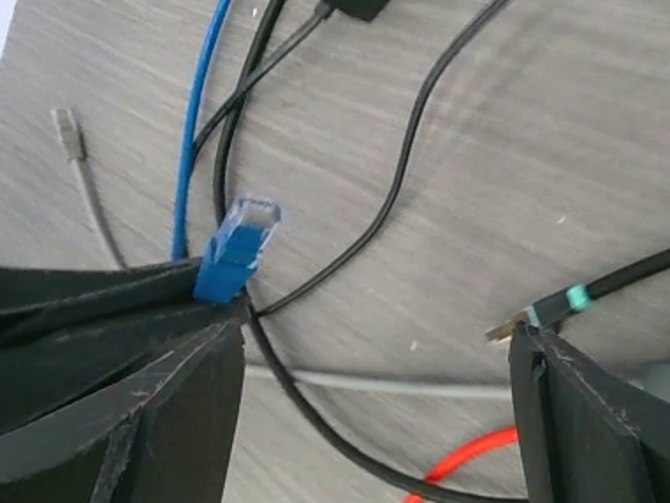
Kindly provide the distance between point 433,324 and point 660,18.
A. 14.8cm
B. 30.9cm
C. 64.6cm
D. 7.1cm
A
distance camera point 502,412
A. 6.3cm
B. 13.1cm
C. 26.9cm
C
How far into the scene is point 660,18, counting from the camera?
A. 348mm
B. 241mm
B
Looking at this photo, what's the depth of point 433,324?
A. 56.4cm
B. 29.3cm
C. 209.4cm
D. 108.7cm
B
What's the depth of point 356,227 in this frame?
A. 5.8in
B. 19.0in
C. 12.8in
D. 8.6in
C
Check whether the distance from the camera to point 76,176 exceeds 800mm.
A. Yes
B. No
B
